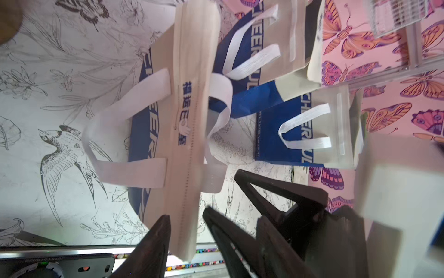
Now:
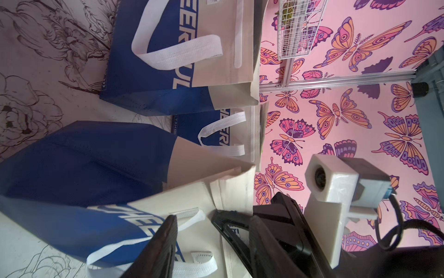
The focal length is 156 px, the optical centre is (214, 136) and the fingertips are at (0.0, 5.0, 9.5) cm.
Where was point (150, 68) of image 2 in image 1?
[233, 81]
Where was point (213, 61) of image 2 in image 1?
[274, 62]
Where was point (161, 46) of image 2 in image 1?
[239, 65]
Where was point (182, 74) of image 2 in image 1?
[253, 78]
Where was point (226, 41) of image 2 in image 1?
[283, 45]
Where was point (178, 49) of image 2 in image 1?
[248, 62]
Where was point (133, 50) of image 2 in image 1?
[223, 72]
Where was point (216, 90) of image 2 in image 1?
[282, 82]
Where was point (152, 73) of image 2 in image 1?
[235, 83]
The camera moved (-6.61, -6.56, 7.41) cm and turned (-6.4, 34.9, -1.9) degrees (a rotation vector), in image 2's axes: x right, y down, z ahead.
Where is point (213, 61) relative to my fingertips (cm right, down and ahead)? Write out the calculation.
Match in image 1: (274, 62)
Lens distortion: small
With the camera's turn undone = (274, 62) rotated by (6.4, -34.9, 1.9) degrees = (179, 44)
Shift in x = 179 - 213 = -34 px
Pixels from centre = 179 - 214 = -35 px
Depth = (focal length * move right - pixels from centre * move ahead) / shift = (156 * (-6.61) - (-35) * 7.41) / (-34) = (-1031.16 - (-259.35)) / (-34) = -771.81 / (-34) = 22.7 cm
Right of the camera ~ -0.1 cm
Down from the camera ~ -10.2 cm
From the fingertips = (right, down, depth) - fingertips = (-0.1, -10.2, 22.7) - (0.0, 5.0, 9.5) = (-0.1, -15.2, 13.2) cm
Is that point where the fingertips would close? no
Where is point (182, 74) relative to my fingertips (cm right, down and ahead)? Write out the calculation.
Match in image 1: (253, 78)
Lens distortion: small
With the camera's turn undone = (253, 78) rotated by (6.4, -34.9, 1.9) degrees = (156, 54)
Shift in x = 156 - 182 = -26 px
Pixels from centre = 156 - 214 = -58 px
Depth = (focal length * move right - pixels from centre * move ahead) / shift = (156 * (-6.61) - (-58) * 7.41) / (-26) = (-1031.16 - (-429.78)) / (-26) = -601.38 / (-26) = 23.1 cm
Right of the camera ~ -4.7 cm
Down from the camera ~ -8.6 cm
From the fingertips = (right, down, depth) - fingertips = (-4.7, -8.6, 23.1) - (0.0, 5.0, 9.5) = (-4.7, -13.6, 13.6) cm
Is that point where the fingertips would close? no
